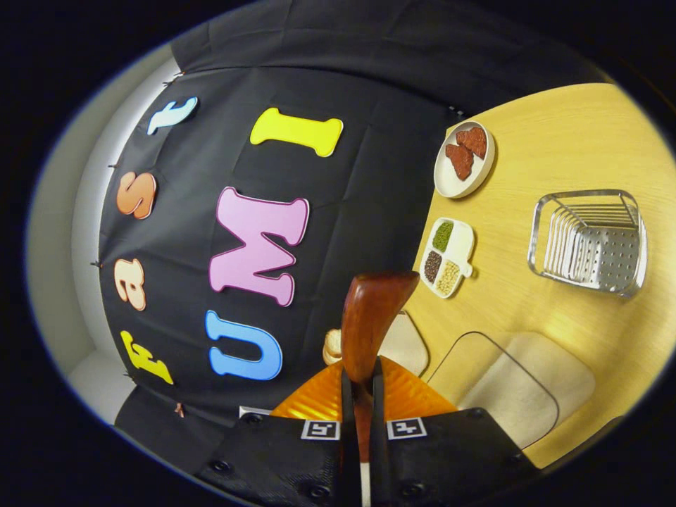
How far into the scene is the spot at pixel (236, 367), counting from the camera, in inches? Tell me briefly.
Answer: The range from the camera to the spot at pixel (236, 367) is 27.7 inches.
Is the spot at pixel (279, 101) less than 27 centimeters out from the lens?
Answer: No.
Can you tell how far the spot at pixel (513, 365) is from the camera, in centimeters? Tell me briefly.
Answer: From where the picture was taken, the spot at pixel (513, 365) is about 18.1 centimeters away.
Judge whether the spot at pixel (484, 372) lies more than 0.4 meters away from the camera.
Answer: No.
